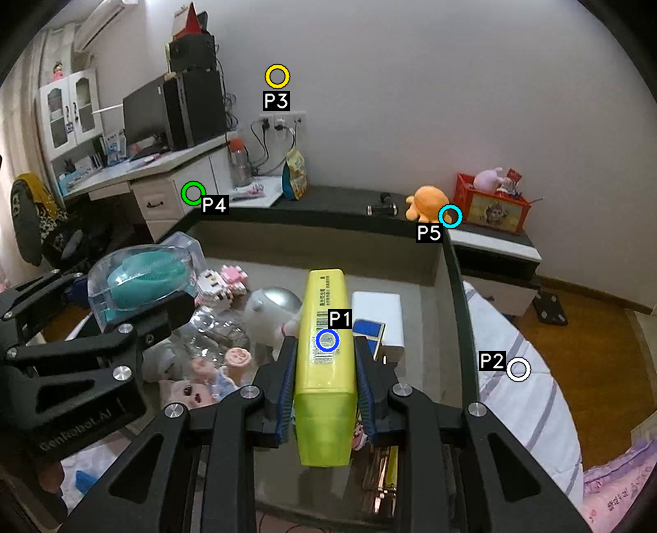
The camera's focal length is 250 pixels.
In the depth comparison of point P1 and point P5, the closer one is point P1.
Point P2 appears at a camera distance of 6.0 in.
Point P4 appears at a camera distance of 36.1 in.
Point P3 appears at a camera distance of 34.6 in.
